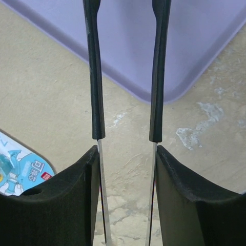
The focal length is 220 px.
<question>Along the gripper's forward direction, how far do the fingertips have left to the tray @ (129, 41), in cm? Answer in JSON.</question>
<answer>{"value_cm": 11.1}</answer>
